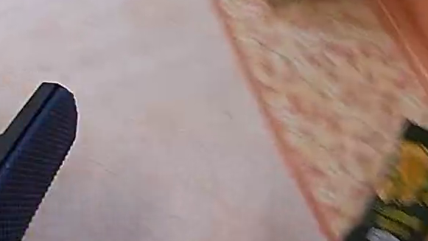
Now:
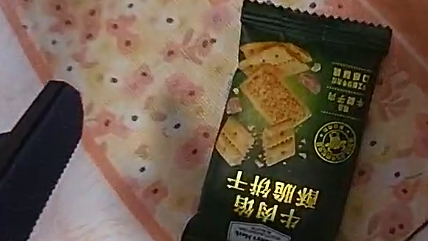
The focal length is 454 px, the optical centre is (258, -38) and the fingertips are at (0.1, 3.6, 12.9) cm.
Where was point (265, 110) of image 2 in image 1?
[406, 177]
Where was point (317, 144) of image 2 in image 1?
[426, 197]
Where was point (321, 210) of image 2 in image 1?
[419, 231]
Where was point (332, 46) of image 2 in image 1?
out of view
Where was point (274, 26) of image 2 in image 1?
[417, 136]
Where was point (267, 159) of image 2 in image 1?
[401, 201]
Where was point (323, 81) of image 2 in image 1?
out of view
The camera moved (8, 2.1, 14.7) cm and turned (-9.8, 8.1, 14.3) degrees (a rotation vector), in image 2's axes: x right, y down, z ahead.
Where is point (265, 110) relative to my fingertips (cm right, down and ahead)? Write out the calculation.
Same point in image 1: (406, 177)
Lens distortion: too large to triangulate
Depth ≈ 14.5 cm
Right of the camera ≈ 0.2 cm
Down from the camera ≈ 4.9 cm
Offset = (right, down, depth) - fingertips = (0.2, 4.9, 14.5) - (0.1, 3.6, 12.9) = (0.1, 1.3, 1.6) cm
Between the fingers? maybe
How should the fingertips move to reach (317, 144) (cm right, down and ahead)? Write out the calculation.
Same point in image 1: (426, 197)
Lens distortion: too large to triangulate
Depth ≈ 14.0 cm
Right of the camera ≈ 2.0 cm
Down from the camera ≈ 6.0 cm
Offset = (right, down, depth) - fingertips = (2.0, 6.0, 14.0) - (0.1, 3.6, 12.9) = (1.9, 2.4, 1.1) cm
Between the fingers? no
